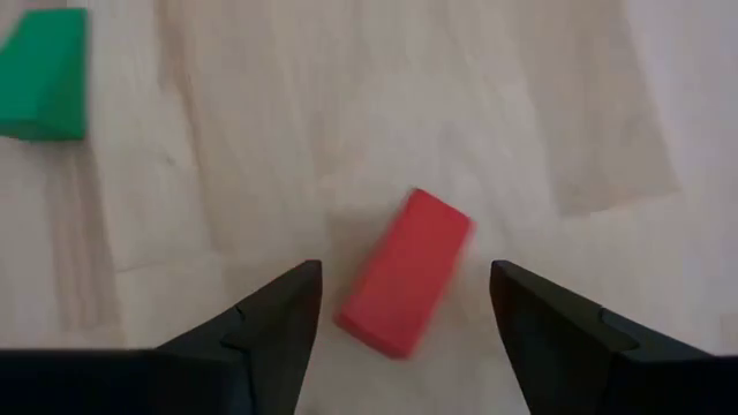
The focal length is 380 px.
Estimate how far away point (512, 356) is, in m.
0.093
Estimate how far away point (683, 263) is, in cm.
14.2
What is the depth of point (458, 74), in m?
0.153
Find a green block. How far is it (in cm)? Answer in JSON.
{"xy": [43, 75], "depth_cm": 15.1}
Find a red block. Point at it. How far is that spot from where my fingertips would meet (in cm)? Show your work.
Where the fingertips would meet: at (407, 272), depth ≈ 10.9 cm
Red block: at (406, 271), depth ≈ 13.4 cm
Ahead = object depth − fingertip depth = 13.4 − 10.9 = 2.5 cm
Right of the fingertips ≈ 0.2 cm
Down from the fingertips ≈ 0.4 cm
Straight-line distance = √(ahead² + right² + down²) = √(2.5² + 0.2² + 0.4²) = 2.5 cm
